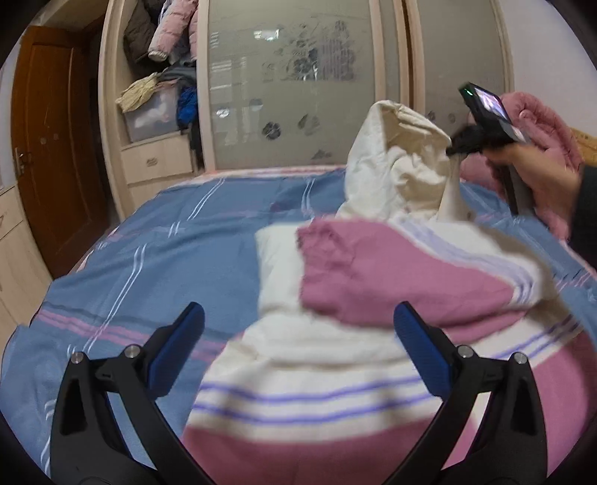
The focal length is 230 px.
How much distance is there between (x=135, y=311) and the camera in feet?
0.774

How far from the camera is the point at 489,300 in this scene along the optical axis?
0.169 metres

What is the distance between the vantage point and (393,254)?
0.226 metres

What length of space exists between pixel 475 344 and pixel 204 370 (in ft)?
0.955

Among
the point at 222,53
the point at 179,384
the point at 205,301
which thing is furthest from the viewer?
the point at 222,53

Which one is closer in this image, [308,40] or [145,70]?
[308,40]

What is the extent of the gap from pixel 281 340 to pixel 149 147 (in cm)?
117.2

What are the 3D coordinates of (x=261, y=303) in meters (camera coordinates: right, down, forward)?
(-0.039, 0.068, 0.224)

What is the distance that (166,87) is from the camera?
783mm

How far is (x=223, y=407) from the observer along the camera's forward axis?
5.07 inches

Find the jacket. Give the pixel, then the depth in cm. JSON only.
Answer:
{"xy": [373, 336], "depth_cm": 17.6}

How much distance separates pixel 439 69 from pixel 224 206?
119.3cm

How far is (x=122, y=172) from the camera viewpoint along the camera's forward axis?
940 millimetres

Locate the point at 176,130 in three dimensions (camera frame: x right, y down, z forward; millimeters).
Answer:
(-595, -516, 905)

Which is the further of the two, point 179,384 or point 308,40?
point 308,40

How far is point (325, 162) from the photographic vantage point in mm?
993

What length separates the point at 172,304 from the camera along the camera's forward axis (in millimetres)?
250

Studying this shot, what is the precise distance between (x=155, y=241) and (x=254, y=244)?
19.9 centimetres
